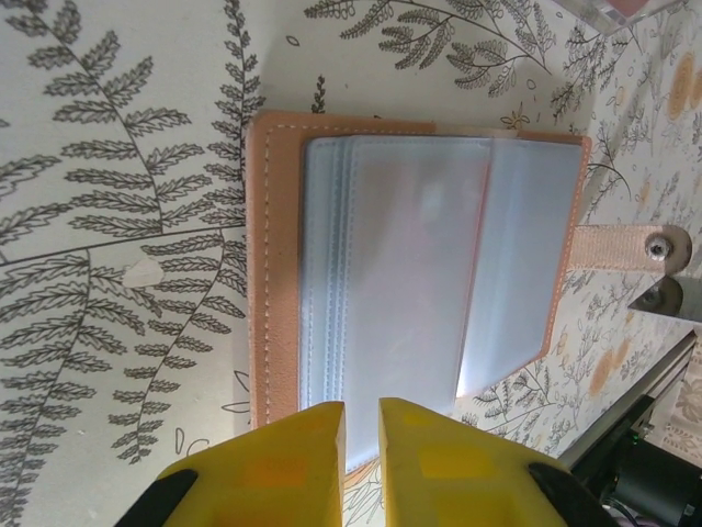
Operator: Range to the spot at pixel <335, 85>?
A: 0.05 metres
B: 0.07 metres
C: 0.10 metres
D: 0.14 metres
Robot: C: 0.10 metres
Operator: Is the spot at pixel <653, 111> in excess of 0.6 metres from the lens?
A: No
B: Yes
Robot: A: No
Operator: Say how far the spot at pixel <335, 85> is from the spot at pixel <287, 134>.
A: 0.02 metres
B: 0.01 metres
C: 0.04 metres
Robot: A: 0.02 metres
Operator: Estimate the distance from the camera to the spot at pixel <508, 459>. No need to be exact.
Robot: 0.06 metres
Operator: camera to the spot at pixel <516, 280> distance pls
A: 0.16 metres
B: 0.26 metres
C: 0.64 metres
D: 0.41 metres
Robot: A: 0.16 metres
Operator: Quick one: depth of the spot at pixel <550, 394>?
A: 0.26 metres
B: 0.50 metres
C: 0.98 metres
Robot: A: 0.26 metres
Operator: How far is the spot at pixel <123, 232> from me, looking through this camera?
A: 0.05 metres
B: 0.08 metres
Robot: B: 0.08 metres
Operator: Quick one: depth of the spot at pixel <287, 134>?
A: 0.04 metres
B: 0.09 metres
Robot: B: 0.09 metres
